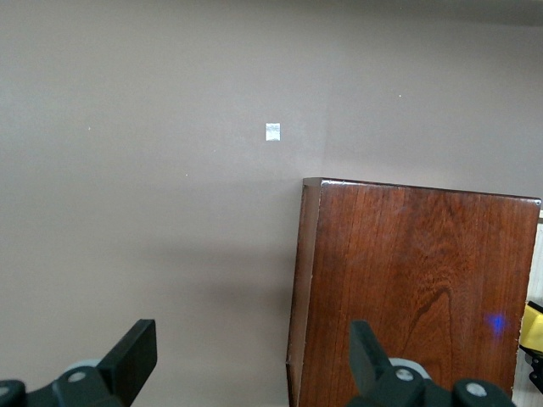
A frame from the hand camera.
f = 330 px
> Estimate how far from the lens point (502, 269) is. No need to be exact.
0.38 m
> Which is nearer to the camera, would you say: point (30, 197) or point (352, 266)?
Point (352, 266)
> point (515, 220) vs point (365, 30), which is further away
Point (365, 30)
